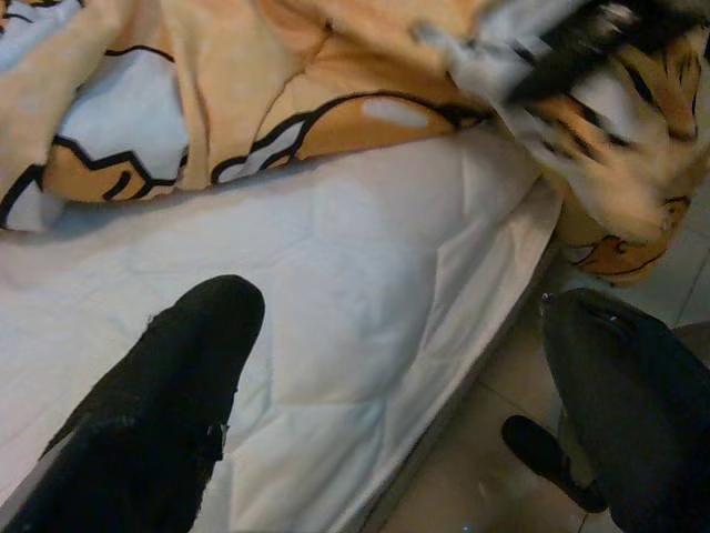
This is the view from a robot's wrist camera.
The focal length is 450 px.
**Question:** What depth does the camera see the point at (449, 275) at?
**Answer:** The camera is separated from the point at (449, 275) by 33.1 cm.

**Question:** What depth does the camera see the point at (536, 262) at?
**Answer:** The camera is separated from the point at (536, 262) by 37.7 cm.

**Question:** What depth does the camera see the point at (232, 514) at?
**Answer:** The camera is separated from the point at (232, 514) by 25.0 cm.

**Question:** What depth does the camera see the point at (406, 240) at?
**Answer:** The camera is separated from the point at (406, 240) by 31.1 cm.

**Question:** What depth does the camera see the point at (668, 498) at?
**Answer:** The camera is separated from the point at (668, 498) by 6.3 cm.

**Question:** What depth does the camera see the point at (336, 441) at?
**Answer:** The camera is separated from the point at (336, 441) by 28.0 cm.

**Question:** How far is it from the point at (336, 441) over to the point at (536, 262)?
**Answer:** The distance from the point at (336, 441) to the point at (536, 262) is 21.9 cm.

**Question:** Camera-to-point at (384, 452) range?
**Answer:** The point at (384, 452) sits 31.0 cm from the camera.

